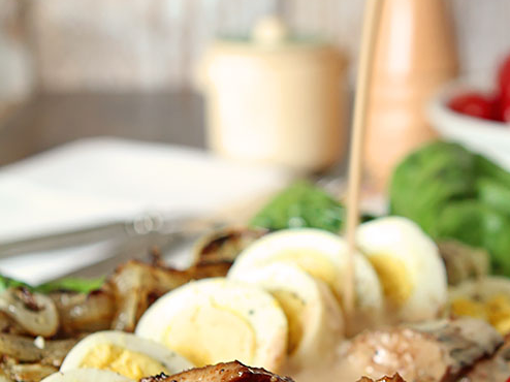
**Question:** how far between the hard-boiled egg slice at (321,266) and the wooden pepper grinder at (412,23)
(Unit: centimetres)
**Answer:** Roughly 30.0 cm

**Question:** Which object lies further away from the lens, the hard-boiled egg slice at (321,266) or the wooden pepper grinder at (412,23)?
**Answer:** The wooden pepper grinder

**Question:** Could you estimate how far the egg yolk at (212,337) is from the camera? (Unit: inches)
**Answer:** Roughly 17.9 in

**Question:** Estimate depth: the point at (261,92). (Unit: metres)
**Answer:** Roughly 0.750 m

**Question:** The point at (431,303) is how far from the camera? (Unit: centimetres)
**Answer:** Roughly 50.6 cm

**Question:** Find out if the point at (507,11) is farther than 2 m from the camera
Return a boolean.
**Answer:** False

